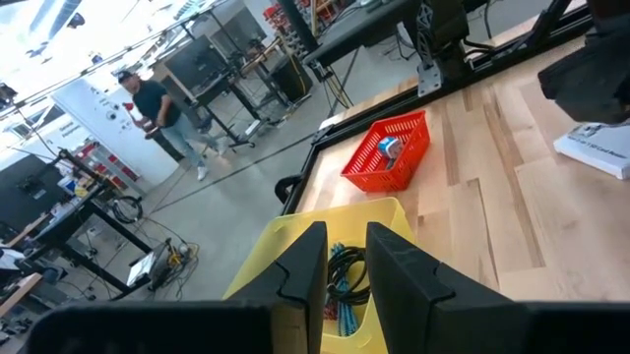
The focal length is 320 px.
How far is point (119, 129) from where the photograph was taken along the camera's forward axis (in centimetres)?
484.3

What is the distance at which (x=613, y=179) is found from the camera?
32.3 centimetres

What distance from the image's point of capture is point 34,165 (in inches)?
102.75

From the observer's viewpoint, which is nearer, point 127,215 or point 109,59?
point 127,215

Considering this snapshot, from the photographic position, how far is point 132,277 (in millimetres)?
3025

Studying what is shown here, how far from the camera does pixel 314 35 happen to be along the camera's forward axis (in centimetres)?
106.2

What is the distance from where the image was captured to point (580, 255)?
29.0 centimetres

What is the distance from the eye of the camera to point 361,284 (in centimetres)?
41.1

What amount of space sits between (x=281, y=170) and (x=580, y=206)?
2962 mm

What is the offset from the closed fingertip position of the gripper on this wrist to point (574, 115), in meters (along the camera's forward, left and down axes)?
(0.173, -0.220, -0.077)

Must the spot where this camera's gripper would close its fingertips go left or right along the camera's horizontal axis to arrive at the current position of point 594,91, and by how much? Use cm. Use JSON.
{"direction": "right", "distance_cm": 22.2}

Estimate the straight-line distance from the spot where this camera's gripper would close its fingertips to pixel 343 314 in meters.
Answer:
0.308

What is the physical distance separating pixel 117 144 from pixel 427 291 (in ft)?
18.849

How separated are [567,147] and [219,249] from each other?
8.868ft

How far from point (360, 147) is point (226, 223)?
2652 millimetres

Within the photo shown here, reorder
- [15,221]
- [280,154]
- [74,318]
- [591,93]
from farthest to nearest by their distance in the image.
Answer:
[280,154] > [15,221] > [591,93] > [74,318]

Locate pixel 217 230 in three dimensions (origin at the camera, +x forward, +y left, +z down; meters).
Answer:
(3.052, 0.965, 0.485)

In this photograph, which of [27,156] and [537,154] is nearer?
[537,154]

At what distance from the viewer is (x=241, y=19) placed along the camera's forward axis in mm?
4216

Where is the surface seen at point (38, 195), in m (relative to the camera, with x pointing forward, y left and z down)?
(2.533, 2.241, 0.122)

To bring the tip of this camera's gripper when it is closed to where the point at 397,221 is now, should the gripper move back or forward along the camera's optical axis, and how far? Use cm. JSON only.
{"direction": "forward", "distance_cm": 28.9}

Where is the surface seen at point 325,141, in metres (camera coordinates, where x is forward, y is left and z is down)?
(0.818, -0.019, -0.100)

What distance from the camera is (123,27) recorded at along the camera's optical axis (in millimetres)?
4658

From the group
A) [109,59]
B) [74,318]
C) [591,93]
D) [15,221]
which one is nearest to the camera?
[74,318]

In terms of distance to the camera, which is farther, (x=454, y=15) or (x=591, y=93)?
(x=454, y=15)

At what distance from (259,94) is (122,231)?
2490 millimetres

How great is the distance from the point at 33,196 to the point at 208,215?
1455mm
